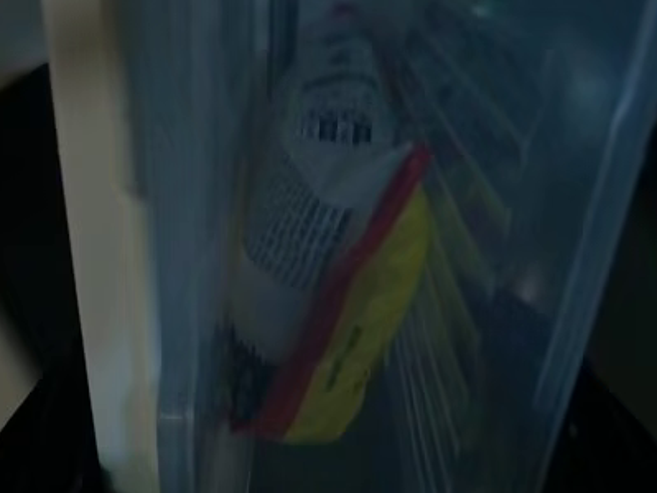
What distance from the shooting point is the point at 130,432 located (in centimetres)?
6.5

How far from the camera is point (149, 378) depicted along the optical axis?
0.207 ft

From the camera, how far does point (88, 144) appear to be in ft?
0.180

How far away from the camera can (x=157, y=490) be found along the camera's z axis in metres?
0.067

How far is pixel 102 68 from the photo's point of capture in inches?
2.11

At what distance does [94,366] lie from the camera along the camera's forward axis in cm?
6.3

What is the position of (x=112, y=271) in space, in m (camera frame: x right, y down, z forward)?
(-0.019, 0.002, 0.059)

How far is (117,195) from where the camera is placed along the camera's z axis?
5.7cm

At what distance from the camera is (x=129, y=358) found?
62 mm

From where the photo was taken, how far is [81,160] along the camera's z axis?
2.16 inches
